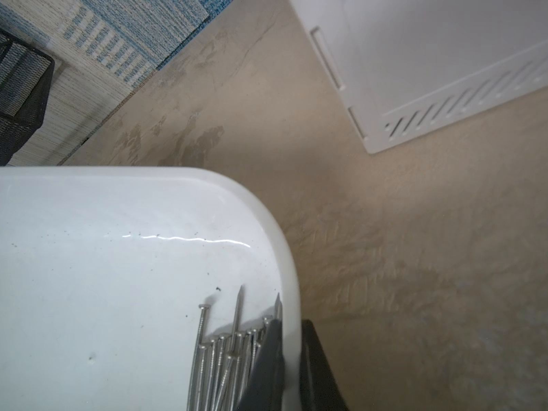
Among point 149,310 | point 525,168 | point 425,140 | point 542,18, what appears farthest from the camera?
point 149,310

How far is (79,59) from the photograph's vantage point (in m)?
0.400

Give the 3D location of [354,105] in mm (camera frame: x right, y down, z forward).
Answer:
(35, -40, 96)

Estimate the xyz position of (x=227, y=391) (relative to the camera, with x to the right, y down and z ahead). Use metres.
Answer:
(-0.025, 0.095, 0.129)

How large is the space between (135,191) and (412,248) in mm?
149

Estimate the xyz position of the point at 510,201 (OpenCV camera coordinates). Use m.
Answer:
(0.098, -0.002, 0.088)

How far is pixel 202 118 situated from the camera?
25.1 cm

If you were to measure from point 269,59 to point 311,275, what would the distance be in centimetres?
18.5

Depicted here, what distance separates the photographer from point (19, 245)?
18.9 cm

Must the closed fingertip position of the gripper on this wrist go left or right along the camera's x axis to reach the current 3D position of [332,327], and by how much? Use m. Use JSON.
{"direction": "right", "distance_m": 0.022}

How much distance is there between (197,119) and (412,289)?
0.812ft

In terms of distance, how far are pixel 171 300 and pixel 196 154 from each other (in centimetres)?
13.3

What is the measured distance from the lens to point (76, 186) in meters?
0.144

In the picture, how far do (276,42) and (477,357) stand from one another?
0.245 meters

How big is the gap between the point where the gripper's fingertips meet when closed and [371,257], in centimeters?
5.2

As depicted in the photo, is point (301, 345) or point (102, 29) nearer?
point (301, 345)

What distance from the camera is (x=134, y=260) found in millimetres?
168

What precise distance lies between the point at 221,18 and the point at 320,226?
0.297m

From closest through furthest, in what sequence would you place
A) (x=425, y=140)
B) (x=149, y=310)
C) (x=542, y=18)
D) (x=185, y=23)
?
(x=542, y=18) < (x=425, y=140) < (x=149, y=310) < (x=185, y=23)

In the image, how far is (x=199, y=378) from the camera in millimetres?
136

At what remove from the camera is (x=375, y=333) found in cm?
10.4

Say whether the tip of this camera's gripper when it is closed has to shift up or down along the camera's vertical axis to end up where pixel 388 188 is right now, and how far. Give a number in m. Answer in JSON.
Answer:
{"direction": "up", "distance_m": 0.058}

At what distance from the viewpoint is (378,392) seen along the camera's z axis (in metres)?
0.097

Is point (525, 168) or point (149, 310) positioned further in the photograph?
point (149, 310)

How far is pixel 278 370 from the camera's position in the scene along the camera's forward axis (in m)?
0.069

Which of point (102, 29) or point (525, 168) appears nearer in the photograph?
point (525, 168)

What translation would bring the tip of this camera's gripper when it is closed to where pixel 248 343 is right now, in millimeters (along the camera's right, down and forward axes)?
(-22, 22, 36)
